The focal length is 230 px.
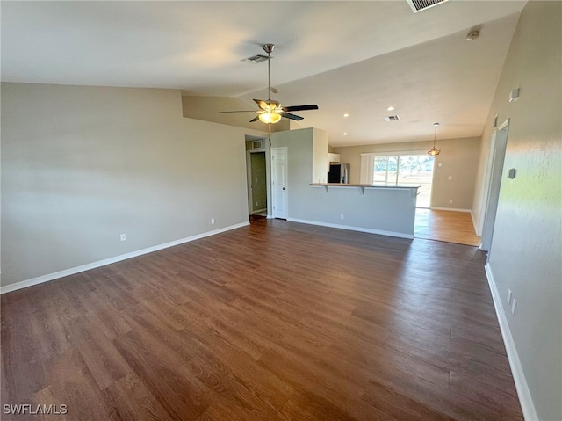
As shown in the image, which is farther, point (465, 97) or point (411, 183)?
point (411, 183)

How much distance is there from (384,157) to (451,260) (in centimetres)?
639

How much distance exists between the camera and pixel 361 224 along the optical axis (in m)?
5.52

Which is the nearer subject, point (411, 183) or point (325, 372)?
point (325, 372)

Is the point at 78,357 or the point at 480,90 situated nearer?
the point at 78,357

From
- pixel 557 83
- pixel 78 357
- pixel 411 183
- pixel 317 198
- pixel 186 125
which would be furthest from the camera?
pixel 411 183

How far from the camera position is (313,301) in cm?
266

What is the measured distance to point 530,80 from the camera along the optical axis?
2182 millimetres

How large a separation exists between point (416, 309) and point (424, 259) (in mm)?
1625

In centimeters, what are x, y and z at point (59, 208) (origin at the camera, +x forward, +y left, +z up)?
(335, 323, 3)

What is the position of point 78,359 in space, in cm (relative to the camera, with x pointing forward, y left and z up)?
(193, 169, -124)

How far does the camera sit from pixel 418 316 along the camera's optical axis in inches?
92.8

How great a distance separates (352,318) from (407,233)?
3.30 meters

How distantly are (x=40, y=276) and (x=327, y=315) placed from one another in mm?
4012

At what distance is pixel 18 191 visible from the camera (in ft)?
9.89

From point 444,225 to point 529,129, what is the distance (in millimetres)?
4541

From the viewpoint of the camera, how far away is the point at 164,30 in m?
2.22

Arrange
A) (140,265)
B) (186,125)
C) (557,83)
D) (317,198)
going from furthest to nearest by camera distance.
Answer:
(317,198), (186,125), (140,265), (557,83)

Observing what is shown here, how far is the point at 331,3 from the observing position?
2.14 m

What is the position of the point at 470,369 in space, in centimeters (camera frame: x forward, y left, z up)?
(172, -142, -119)

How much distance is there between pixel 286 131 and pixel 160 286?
4995 millimetres

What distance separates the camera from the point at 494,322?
7.37ft

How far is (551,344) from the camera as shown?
123cm
